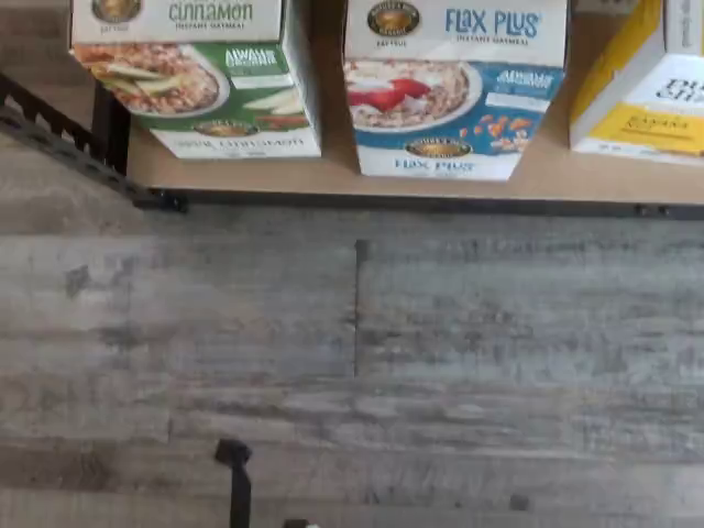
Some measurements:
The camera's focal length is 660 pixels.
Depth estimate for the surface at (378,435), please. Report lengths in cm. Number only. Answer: 62.9
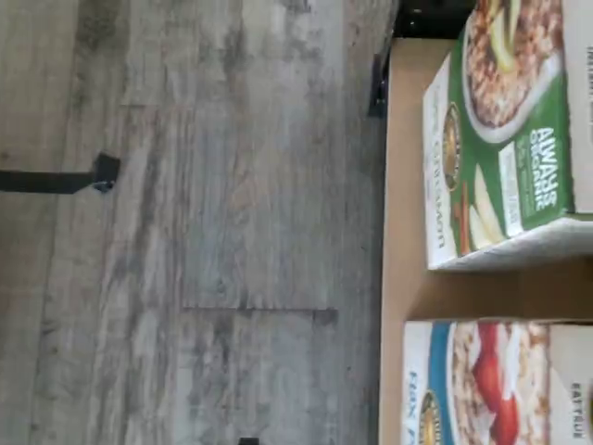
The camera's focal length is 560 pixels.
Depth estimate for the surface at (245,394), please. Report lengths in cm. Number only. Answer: 45.4
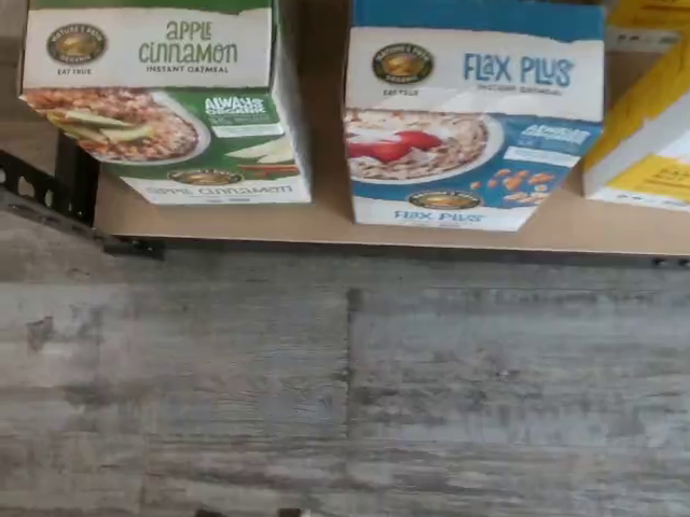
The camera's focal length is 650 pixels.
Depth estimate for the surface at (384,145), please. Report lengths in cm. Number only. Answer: 34.7
